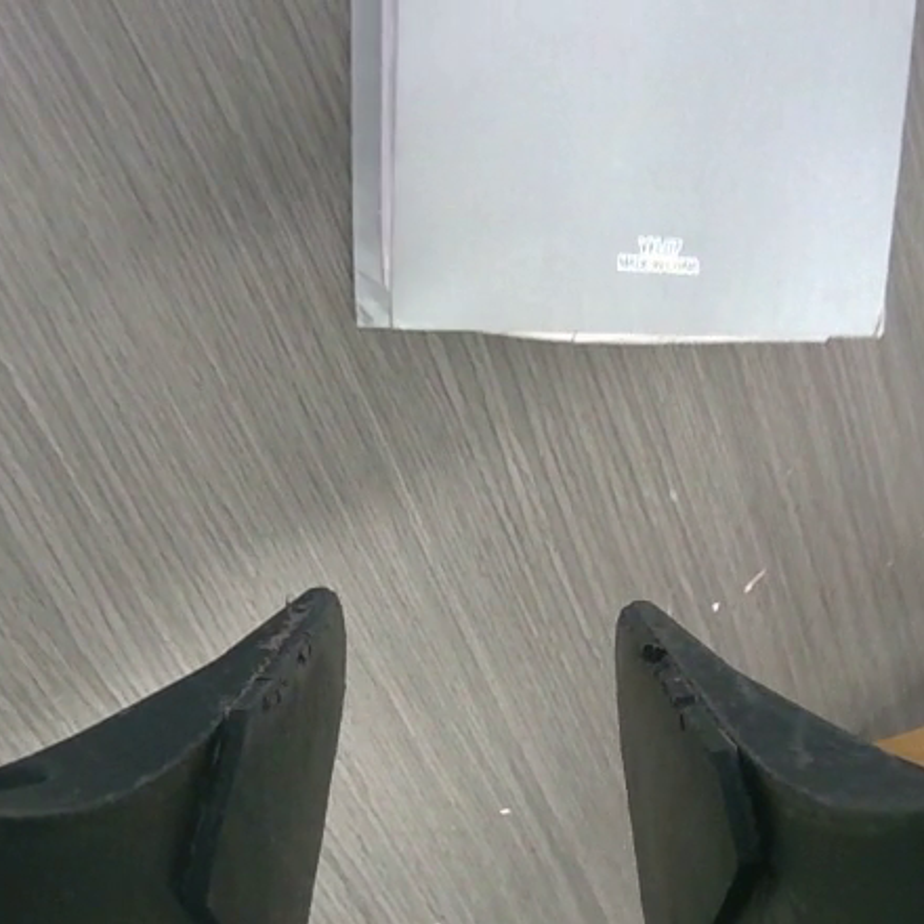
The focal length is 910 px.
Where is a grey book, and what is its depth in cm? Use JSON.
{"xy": [624, 152], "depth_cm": 23.2}
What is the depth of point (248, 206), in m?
0.236
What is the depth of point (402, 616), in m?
0.277
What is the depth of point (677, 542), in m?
0.309
